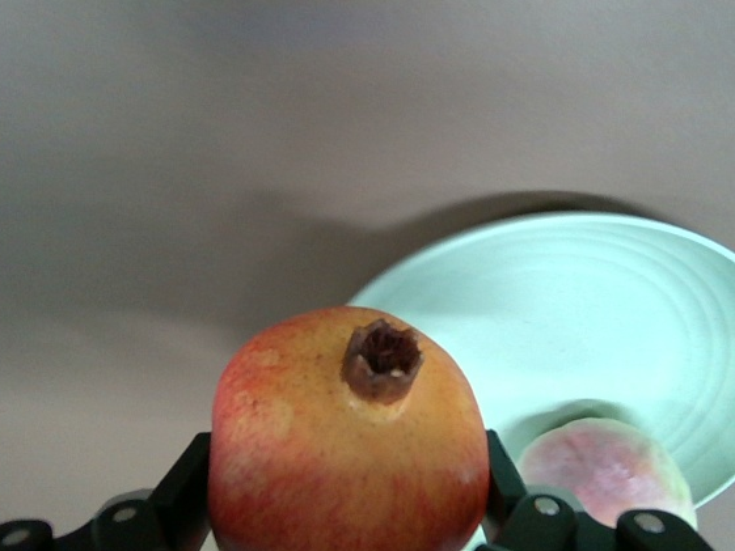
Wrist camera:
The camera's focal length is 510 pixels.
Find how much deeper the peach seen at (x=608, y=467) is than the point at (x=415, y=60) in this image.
Around 39mm.
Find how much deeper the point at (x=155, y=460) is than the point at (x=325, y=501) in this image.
Around 190mm.
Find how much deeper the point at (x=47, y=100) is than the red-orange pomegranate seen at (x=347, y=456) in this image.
Around 80mm.
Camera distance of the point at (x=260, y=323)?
Around 242mm.
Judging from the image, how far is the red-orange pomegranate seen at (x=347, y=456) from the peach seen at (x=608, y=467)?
Around 156mm.
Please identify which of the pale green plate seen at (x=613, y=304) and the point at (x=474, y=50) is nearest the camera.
The point at (x=474, y=50).
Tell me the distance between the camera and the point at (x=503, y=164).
Around 195mm.
